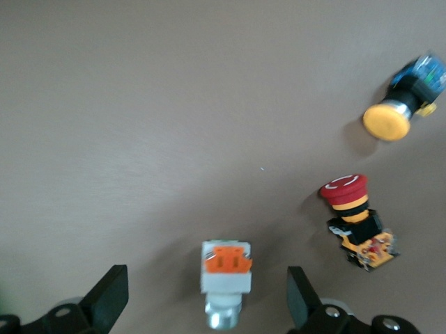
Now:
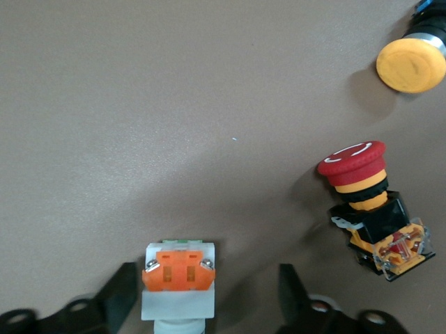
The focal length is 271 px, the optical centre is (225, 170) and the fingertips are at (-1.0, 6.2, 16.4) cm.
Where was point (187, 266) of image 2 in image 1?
[233, 257]
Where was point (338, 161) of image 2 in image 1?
[335, 188]
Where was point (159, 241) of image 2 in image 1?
[209, 240]
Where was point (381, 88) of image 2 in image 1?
[366, 135]
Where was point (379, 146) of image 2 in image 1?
[363, 178]
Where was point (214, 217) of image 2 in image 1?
[244, 223]
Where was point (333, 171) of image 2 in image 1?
[331, 195]
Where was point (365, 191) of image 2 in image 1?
[353, 209]
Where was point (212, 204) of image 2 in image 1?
[242, 214]
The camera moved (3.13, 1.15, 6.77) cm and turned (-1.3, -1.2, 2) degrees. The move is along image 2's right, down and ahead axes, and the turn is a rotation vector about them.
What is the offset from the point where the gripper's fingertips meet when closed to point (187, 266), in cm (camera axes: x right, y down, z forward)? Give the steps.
Same point in image 1: (233, 257)
Lens distortion: small
Without the rotation = (233, 257) rotated by (1.3, 1.2, -2) degrees = (242, 250)
Shift in x = 242 − 187 = 55 px
Pixels from centre = 242 − 225 = 17 px
Depth = (focal length × move right − pixels from centre × move ahead) ÷ shift = (271 × 3.13 − 17 × 6.77) ÷ 55 = (848.23 − 115.09) ÷ 55 = 733.14 ÷ 55 = 13.3 cm
Right of the camera = (x − centre x) × depth ÷ focal length = (187 − 225) × 13.3 ÷ 271 = -1.9 cm
Down from the camera = (y − centre y) × depth ÷ focal length = (266 − 170) × 13.3 ÷ 271 = 4.7 cm
Offset = (right, down, depth) − fingertips = (-1.9, 4.7, 13.3) − (-1.0, 6.2, 16.4) = (-0.9, -1.5, -3.1) cm
Would the fingertips close on that exact spot? maybe
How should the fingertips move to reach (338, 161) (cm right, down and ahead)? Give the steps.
Same point in image 1: (335, 188)
Lens distortion: small
Without the rotation = (335, 188) rotated by (1.3, 1.2, -2) degrees = (342, 178)
Shift in y = 178 − 161 = 17 px
Pixels from centre = 178 − 170 = 8 px
Depth = (focal length × move down − pixels from centre × move ahead) ÷ shift = (271 × 1.15 − 8 × 6.77) ÷ 17 = (311.65 − 54.16) ÷ 17 = 257.49 ÷ 17 = 15.1 cm
Right of the camera = (x − centre x) × depth ÷ focal length = (338 − 225) × 15.1 ÷ 271 = 6.3 cm
Down from the camera = (y − centre y) × depth ÷ focal length = (161 − 170) × 15.1 ÷ 271 = -0.5 cm
Offset = (right, down, depth) − fingertips = (6.3, -0.5, 15.1) − (-1.0, 6.2, 16.4) = (7.3, -6.7, -1.3) cm
Would the fingertips close on that exact spot? no
